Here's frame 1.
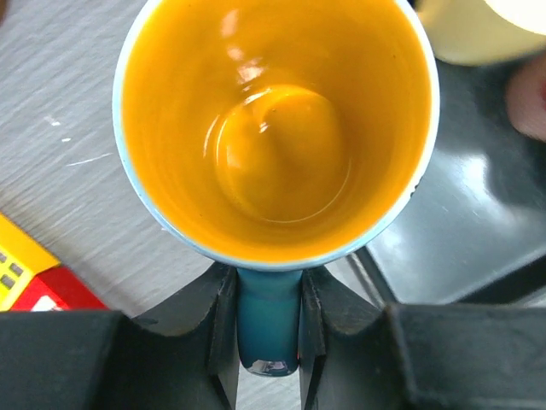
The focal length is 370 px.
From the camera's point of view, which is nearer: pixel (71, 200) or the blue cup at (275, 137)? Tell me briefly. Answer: The blue cup at (275, 137), it seems.
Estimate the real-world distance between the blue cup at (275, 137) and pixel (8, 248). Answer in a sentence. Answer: They're about 23.3cm apart.
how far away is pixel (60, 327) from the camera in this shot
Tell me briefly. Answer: About 3.3cm.
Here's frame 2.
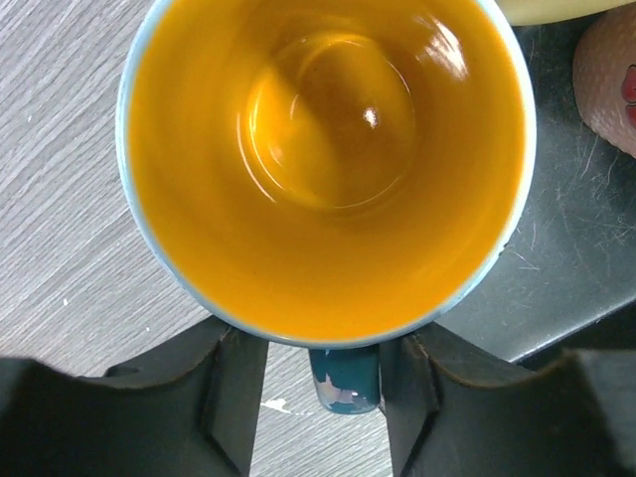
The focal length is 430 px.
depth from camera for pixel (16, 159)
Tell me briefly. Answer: 20.8cm.
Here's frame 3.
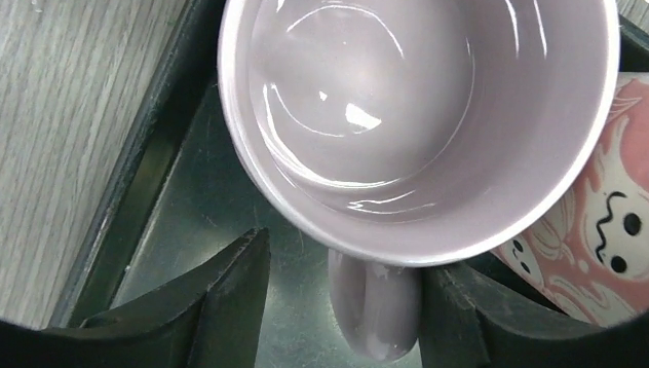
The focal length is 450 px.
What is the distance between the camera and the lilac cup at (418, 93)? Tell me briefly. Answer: 15.4cm from the camera.
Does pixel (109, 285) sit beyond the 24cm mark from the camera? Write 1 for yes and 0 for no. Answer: 0
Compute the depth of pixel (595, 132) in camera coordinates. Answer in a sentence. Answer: Pixel (595, 132) sits about 9.9cm away.
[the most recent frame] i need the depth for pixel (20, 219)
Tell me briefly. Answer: Looks like 17.4cm.
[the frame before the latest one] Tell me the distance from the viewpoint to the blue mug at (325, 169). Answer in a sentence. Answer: I'd estimate 14.3cm.
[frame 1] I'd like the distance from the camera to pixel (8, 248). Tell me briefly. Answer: Close to 26.5cm.
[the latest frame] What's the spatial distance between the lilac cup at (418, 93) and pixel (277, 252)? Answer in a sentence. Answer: I'd say 8.9cm.
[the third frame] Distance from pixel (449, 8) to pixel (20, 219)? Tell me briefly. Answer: ~17.6cm
